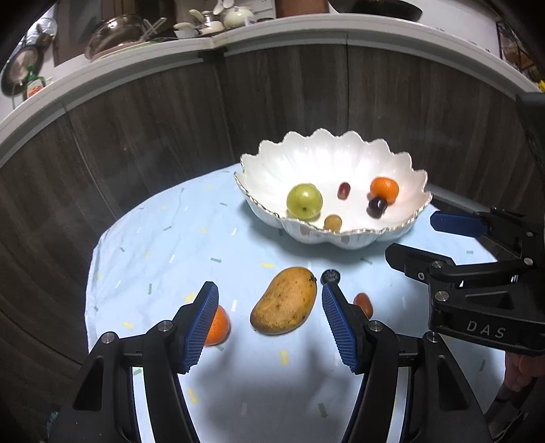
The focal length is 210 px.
the mango est. width: 5cm
greater camera distance (the blue cloth, the mango): The blue cloth
Euclidean distance the blue cloth at pixel (153, 259) to the mango at pixel (283, 300): 20cm
